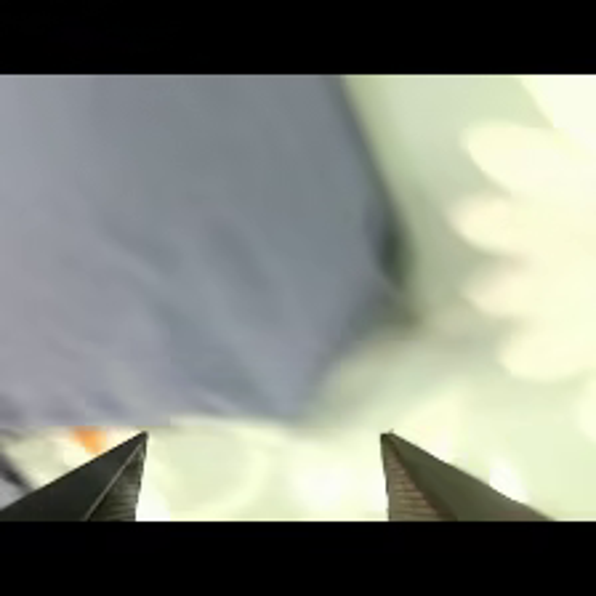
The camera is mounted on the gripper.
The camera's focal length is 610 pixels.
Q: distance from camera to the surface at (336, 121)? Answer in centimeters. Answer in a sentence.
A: The surface at (336, 121) has a depth from the camera of 18.1 centimeters.
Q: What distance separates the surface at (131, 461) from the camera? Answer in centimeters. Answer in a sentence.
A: The surface at (131, 461) lies at roughly 17.4 centimeters from the camera.
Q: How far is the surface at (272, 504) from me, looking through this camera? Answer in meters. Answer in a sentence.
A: The distance from the camera to the surface at (272, 504) is 0.291 meters.
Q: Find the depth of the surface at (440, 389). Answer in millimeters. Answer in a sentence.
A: The distance from the camera to the surface at (440, 389) is 199 millimeters.
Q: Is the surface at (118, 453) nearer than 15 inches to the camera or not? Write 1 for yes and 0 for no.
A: 1
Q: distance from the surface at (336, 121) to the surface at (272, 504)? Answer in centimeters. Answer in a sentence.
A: A string stretched from the surface at (336, 121) to the surface at (272, 504) would measure 18.3 centimeters.
